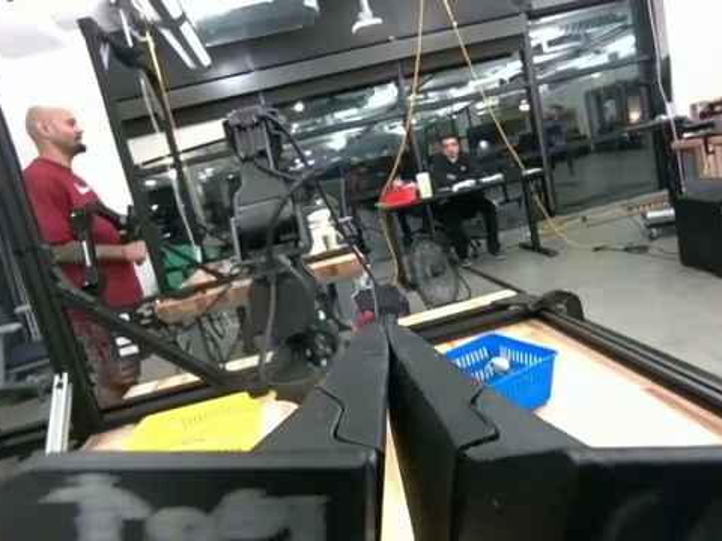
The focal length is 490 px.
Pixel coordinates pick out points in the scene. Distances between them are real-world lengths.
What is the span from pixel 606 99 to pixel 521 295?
4.375 metres

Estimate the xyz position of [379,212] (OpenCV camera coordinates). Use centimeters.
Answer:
(16.1, -50.7, 430.0)

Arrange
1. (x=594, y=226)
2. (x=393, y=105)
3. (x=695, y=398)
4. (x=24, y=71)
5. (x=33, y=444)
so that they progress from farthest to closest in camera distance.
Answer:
(x=594, y=226), (x=393, y=105), (x=24, y=71), (x=33, y=444), (x=695, y=398)

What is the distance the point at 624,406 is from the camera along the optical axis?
0.508 metres

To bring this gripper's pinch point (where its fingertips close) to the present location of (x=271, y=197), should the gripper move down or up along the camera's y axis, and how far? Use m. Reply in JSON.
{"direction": "up", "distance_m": 0.091}

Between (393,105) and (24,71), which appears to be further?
(393,105)

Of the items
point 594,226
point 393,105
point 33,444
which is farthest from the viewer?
point 594,226

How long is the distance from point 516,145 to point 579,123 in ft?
1.999

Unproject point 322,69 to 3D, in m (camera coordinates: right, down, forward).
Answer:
(-0.332, -1.724, 4.186)

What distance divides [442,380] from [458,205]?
454.5 centimetres

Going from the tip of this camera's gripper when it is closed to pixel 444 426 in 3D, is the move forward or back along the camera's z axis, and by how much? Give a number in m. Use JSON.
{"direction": "back", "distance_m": 0.042}

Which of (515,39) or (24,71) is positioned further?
(515,39)

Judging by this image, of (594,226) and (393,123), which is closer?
(393,123)

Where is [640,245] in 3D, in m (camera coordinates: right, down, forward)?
(2.337, -0.209, 4.147)

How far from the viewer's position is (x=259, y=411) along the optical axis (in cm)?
61.7

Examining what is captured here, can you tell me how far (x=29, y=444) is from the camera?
0.740 m

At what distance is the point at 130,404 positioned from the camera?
0.789 m

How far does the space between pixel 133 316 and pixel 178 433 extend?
1.378 metres

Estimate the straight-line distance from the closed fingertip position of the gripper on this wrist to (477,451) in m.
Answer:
0.051

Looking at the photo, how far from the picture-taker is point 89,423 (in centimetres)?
73.5

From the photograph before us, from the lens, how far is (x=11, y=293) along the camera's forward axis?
3.254m

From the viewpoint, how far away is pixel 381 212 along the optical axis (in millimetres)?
4280

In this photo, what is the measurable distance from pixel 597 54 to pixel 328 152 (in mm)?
2557

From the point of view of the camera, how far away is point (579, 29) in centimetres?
434.2

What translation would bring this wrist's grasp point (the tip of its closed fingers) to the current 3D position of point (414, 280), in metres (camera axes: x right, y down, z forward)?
(0.409, 0.057, 3.767)

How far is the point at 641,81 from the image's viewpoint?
4.467 meters

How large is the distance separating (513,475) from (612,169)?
515.8cm
